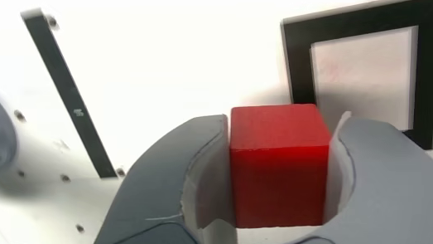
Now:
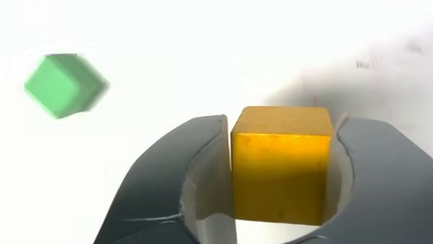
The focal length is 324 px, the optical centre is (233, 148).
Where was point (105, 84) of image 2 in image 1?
out of view
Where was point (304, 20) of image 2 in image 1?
out of view
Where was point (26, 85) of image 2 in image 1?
out of view
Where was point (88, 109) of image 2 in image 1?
out of view
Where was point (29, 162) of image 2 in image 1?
out of view
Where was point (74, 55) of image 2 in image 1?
out of view
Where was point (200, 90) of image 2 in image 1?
out of view
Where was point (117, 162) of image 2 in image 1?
out of view
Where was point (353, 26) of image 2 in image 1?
out of view
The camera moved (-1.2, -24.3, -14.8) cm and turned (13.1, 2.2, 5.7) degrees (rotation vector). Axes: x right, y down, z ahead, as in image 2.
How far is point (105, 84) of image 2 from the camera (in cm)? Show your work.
Same point in image 1: out of view, so can't triangulate
Depth ≈ 30.5 cm
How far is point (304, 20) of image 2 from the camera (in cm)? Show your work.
Same point in image 1: out of view, so can't triangulate
Depth ≈ 26.7 cm
